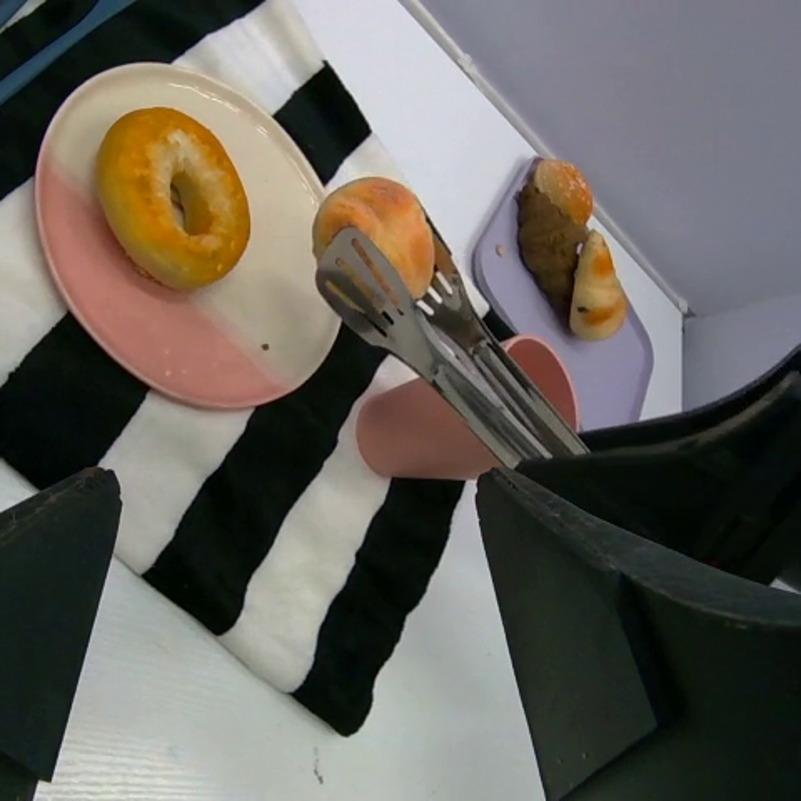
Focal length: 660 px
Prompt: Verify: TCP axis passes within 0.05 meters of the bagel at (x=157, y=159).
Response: No.

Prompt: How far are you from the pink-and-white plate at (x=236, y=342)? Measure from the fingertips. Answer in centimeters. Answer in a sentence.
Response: Measured at the fingertips, my distance to the pink-and-white plate at (x=236, y=342) is 25.3 centimeters.

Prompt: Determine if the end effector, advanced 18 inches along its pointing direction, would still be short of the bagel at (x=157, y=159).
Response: No.

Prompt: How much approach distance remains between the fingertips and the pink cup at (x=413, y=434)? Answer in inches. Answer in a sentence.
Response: The remaining forward travel before the fingers are even with the pink cup at (x=413, y=434) is 6.6 inches.

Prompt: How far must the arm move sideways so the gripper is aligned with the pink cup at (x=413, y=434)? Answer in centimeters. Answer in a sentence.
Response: Lining my fingers up with the pink cup at (x=413, y=434) takes a sideways move of 6.3 centimeters right.

